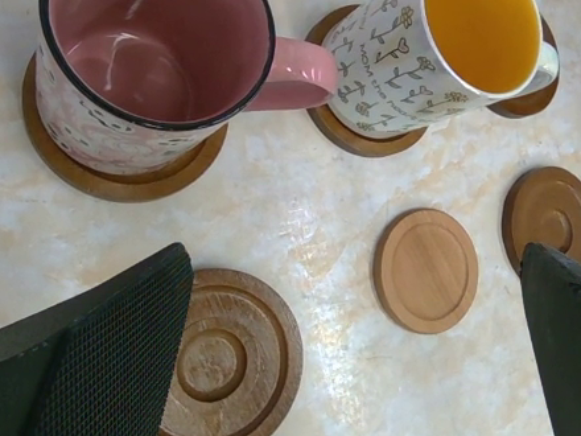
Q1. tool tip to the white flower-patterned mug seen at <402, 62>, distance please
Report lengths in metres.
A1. 0.178m

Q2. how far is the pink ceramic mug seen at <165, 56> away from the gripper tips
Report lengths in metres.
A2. 0.226m

